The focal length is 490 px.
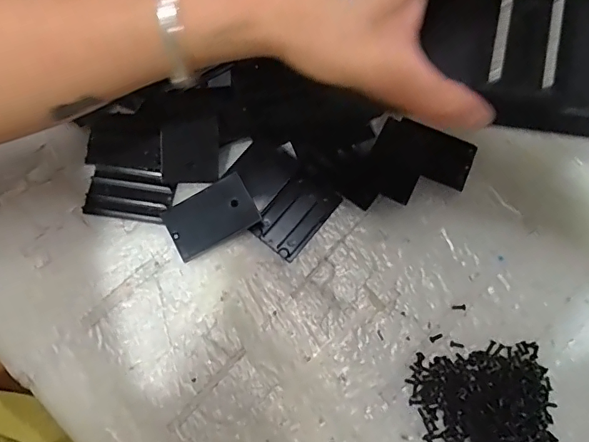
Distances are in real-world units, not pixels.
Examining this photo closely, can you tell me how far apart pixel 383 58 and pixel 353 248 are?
0.14 m

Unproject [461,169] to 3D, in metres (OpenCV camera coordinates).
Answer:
(0.113, -0.034, 0.329)

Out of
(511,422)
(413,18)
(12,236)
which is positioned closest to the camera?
(413,18)

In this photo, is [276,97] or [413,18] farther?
[276,97]

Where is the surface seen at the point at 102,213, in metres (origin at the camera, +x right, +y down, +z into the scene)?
(-0.124, -0.005, 0.316)

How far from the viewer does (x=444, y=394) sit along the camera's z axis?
28.4 centimetres

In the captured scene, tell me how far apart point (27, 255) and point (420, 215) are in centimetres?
25.0

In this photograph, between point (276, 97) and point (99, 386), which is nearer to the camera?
point (99, 386)

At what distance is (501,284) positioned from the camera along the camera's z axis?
0.31m

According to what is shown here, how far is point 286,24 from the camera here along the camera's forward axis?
207mm

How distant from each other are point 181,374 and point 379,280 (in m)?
0.13

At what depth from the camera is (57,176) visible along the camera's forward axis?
1.063 ft

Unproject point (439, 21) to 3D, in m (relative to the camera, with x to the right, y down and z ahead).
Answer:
(0.067, -0.092, 0.225)

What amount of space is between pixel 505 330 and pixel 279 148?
18.2 centimetres

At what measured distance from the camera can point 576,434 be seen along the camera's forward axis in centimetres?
27.7

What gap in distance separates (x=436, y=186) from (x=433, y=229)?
2.9cm

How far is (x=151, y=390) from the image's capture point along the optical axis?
281 mm

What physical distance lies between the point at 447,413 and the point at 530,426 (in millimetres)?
45

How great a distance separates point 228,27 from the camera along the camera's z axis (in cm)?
21.1

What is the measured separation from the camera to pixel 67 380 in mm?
282

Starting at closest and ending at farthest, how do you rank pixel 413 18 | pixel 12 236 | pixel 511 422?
pixel 413 18 < pixel 511 422 < pixel 12 236

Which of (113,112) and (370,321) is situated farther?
(113,112)

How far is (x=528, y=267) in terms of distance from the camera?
1.024 feet
